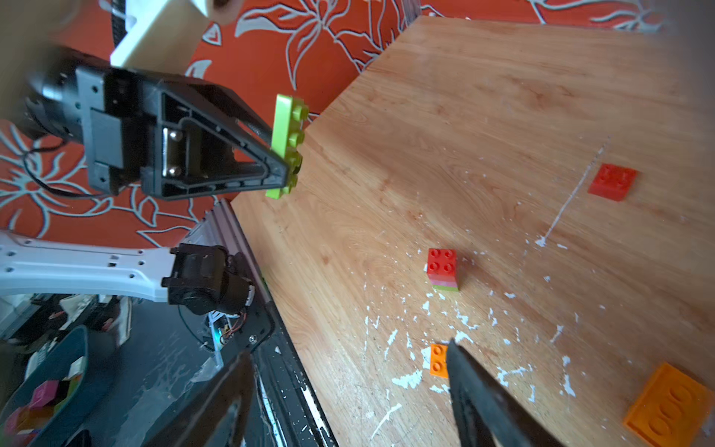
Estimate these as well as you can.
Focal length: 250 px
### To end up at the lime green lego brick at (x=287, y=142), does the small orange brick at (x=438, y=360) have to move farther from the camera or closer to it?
Closer

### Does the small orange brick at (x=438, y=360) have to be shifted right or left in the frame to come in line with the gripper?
Left

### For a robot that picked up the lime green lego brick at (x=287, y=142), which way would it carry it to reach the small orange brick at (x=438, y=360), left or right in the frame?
Right

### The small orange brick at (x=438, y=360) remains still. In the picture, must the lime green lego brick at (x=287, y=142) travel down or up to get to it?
Down

